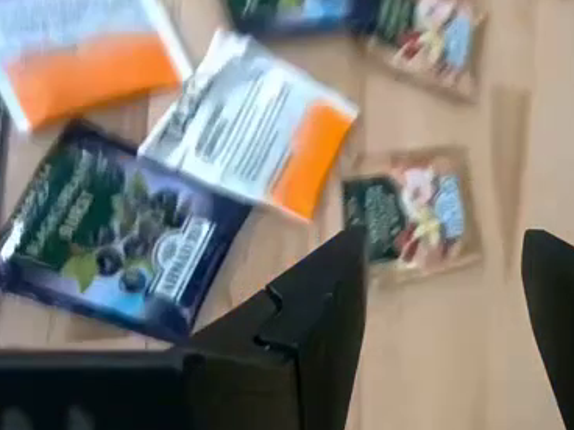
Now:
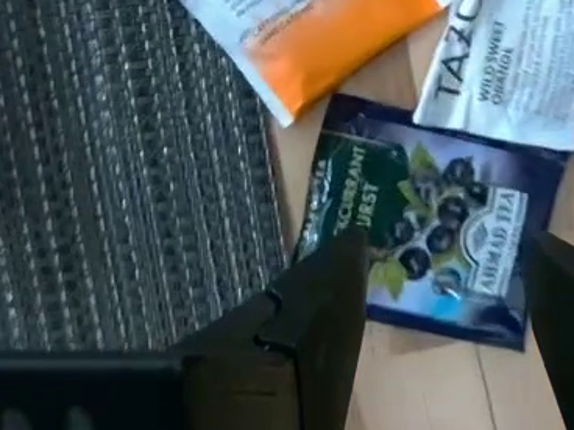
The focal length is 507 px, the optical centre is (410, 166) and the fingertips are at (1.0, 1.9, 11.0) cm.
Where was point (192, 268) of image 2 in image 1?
out of view
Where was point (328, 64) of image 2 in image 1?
[78, 94]
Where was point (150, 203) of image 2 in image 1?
out of view
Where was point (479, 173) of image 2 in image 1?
[181, 202]
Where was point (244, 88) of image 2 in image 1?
out of view
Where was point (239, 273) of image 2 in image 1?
out of view
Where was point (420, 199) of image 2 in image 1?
[127, 211]
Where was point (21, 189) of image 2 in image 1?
out of view
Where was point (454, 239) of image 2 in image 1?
[148, 248]
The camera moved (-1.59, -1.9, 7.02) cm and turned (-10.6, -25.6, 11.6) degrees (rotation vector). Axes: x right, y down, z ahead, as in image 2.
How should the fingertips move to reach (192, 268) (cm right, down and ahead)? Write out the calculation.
Same point in image 1: out of view, so can't triangulate
Estimated depth ≈ 14.7 cm
Right of the camera = (x − centre x) × depth ÷ focal length = (192 − 410) × 14.7 ÷ 507 = -6.3 cm
Down from the camera = (y − centre y) × depth ÷ focal length = (268 − 166) × 14.7 ÷ 507 = 3.0 cm
Offset = (right, down, depth) − fingertips = (-6.3, 3.0, 14.7) − (1.0, 1.9, 11.0) = (-7.3, 1.1, 3.7) cm
Between the fingers? no
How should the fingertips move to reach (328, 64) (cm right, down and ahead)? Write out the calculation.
Same point in image 1: (78, 94)
Lens distortion: small
Without the rotation = (78, 94) rotated by (10.6, 25.6, -11.6) degrees = (321, 53)
Shift in y = 53 − 64 = -11 px
Pixels from centre = 53 − 166 = -113 px
Depth = (focal length × move down − pixels from centre × move ahead) ÷ shift = (507 × (-1.9) − (-113) × 7.02) ÷ (-11) = (-963.3 − (-793.26)) ÷ (-11) = -170.04 ÷ (-11) = 15.5 cm
Right of the camera = (x − centre x) × depth ÷ focal length = (328 − 410) × 15.5 ÷ 507 = -2.5 cm
Down from the camera = (y − centre y) × depth ÷ focal length = (64 − 166) × 15.5 ÷ 507 = -3.1 cm
Offset = (right, down, depth) − fingertips = (-2.5, -3.1, 15.5) − (1.0, 1.9, 11.0) = (-3.5, -5.0, 4.5) cm
Between the fingers? no
